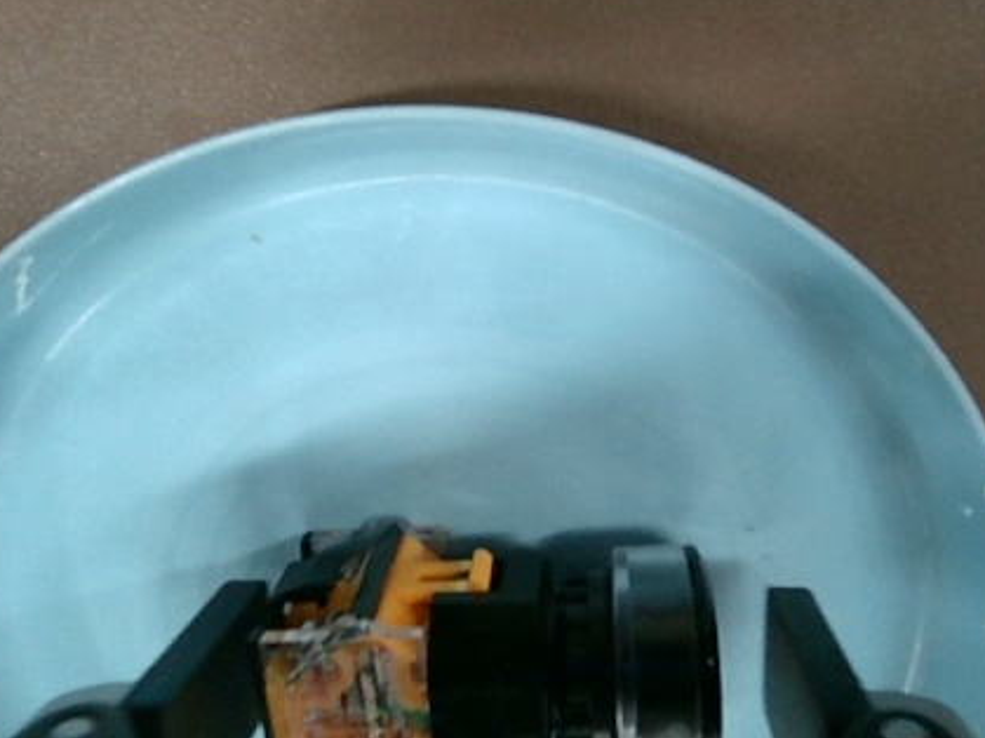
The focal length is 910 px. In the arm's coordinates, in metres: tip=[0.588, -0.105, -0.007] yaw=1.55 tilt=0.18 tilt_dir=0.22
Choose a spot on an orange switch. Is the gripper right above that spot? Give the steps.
Orange switch: at (485, 687)
Going straight down, the gripper lands at: (516, 641)
Gap right in the picture ≈ -0.003 m
Gap up in the picture ≈ 0.016 m (measured in the arm's xy plane; from this camera angle, the point appears below the landing spot)
Picture right, in the arm's axes = (cos(yaw), sin(yaw)) = (cos(1.55), sin(1.55)) = (0.021, 1.000)
Picture up, in the arm's axes = (-sin(yaw), cos(yaw)) = (-1.000, 0.021)
Move = gap right × picture right + gap up × picture up = -0.003 × (0.021, 1.000) + 0.016 × (-1.000, 0.021) = (-0.016, -0.003) m
Goal = tip + move = (0.588, -0.105) + (-0.016, -0.003) = (0.572, -0.108) m
Distance to move = √((-0.016)² + (-0.003)²) = 0.016 m
Lined up (within 0.02 m)? 0.016 < 0.02, so yes
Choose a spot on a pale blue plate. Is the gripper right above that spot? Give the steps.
Pale blue plate: at (426, 311)
Going straight down, the gripper lands at: (516, 641)
Gap right in the picture ≈ -0.011 m
Gap up in the picture ≈ 0.065 m
Picture right, in the arm's axes = (cos(yaw), sin(yaw)) = (cos(1.55), sin(1.55)) = (0.021, 1.000)
Picture up, in the arm's axes = (-sin(yaw), cos(yaw)) = (-1.000, 0.021)
Move = gap right × picture right + gap up × picture up = -0.011 × (0.021, 1.000) + 0.065 × (-1.000, 0.021) = (-0.065, -0.010) m
Goal = tip + move = (0.588, -0.105) + (-0.065, -0.010) = (0.523, -0.115) m
Distance to move = √((-0.065)² + (-0.010)²) = 0.066 m
Lined up (within 0.02 m)? 0.066 ≥ 0.02, so no
